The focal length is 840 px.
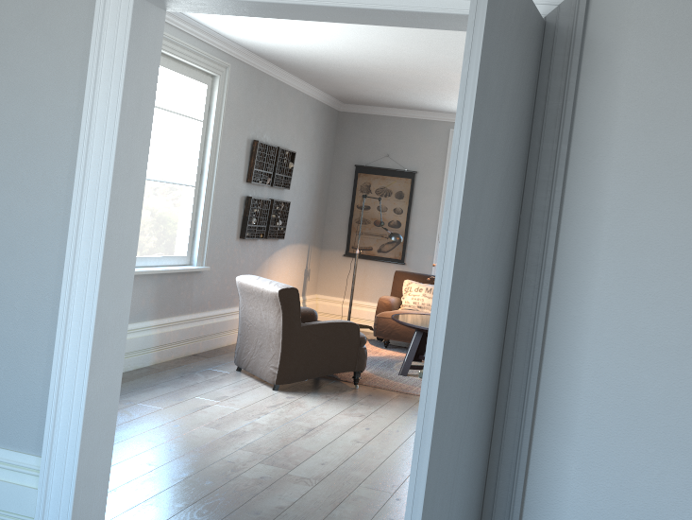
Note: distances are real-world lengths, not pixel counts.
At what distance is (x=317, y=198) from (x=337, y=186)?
1.41 ft

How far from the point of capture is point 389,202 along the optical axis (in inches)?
400

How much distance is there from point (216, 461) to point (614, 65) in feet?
9.80

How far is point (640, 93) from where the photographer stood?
8.26 ft

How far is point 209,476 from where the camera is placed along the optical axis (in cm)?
426

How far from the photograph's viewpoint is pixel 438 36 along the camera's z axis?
19.6 feet

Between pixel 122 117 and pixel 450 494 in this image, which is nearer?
pixel 450 494

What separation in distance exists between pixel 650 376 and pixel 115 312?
1926 mm

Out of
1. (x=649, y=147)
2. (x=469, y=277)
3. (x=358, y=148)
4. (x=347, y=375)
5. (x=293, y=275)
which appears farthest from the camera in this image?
(x=358, y=148)

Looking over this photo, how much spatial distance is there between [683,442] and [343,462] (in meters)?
2.54

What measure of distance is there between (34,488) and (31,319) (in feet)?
2.01

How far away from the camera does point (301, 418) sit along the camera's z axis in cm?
563

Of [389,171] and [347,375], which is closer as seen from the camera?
[347,375]

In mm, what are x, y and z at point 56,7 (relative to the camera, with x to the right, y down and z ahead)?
(-1069, -934, 3134)

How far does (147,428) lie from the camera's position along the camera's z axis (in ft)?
16.3

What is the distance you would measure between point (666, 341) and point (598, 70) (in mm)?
862

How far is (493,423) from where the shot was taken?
266cm

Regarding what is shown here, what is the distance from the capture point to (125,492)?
154 inches

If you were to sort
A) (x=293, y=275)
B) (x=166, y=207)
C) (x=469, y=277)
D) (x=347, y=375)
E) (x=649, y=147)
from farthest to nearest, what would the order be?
(x=166, y=207) > (x=293, y=275) > (x=347, y=375) > (x=649, y=147) > (x=469, y=277)

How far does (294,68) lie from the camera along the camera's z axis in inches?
323

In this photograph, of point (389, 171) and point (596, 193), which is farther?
point (389, 171)

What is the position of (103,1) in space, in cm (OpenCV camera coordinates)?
(-87, -93, 303)

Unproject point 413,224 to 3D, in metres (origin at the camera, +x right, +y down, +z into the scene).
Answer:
(0.81, -0.43, 10.11)
